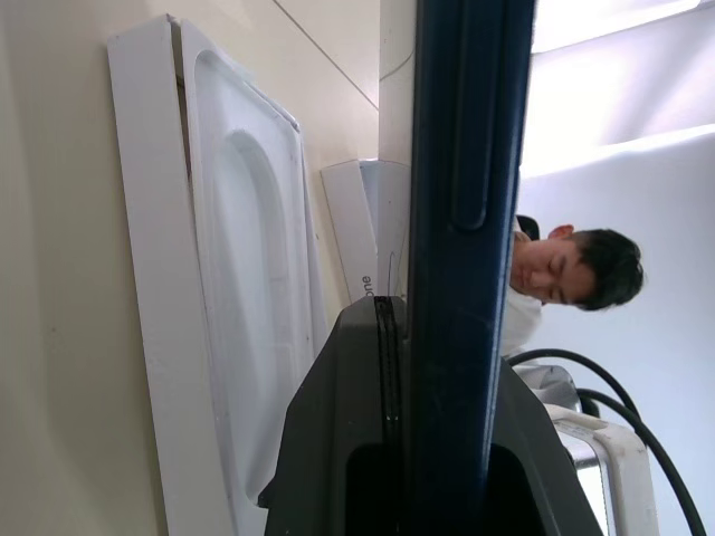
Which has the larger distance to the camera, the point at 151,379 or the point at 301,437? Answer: the point at 151,379
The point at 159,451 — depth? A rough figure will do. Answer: roughly 11 cm
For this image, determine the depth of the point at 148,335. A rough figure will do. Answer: roughly 11 cm
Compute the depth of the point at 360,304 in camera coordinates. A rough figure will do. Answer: roughly 8 cm
